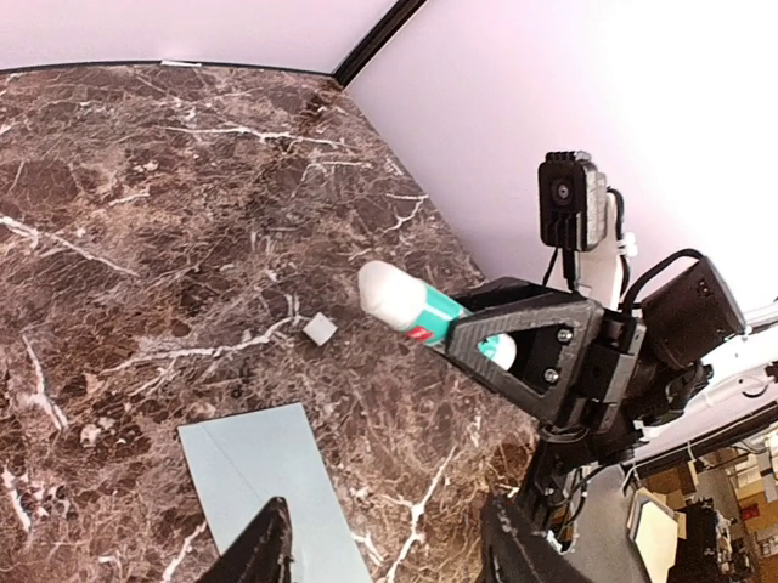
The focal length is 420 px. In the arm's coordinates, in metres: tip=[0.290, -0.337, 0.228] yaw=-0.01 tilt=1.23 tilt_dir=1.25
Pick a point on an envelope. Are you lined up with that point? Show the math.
Envelope: at (261, 486)
Spot straight below the gripper: (175, 537)
Gap right in the image ≈ 0.058 m
Gap up in the image ≈ 0.052 m
Image right, in the arm's axes = (cos(yaw), sin(yaw)) = (cos(-0.01), sin(-0.01)) = (1.000, -0.010)
Image up, in the arm's axes = (-sin(yaw), cos(yaw)) = (0.010, 1.000)
Move = gap right * image right + gap up * image up = 0.058 * (1.000, -0.010) + 0.052 * (0.010, 1.000) = (0.059, 0.051) m
Goal = tip + move = (0.290, -0.337) + (0.059, 0.051) = (0.349, -0.286) m
Distance to move = sqrt(0.059^2 + 0.051^2) = 0.078 m
Lined up (within 0.02 m)? 0.078 >= 0.02, so no
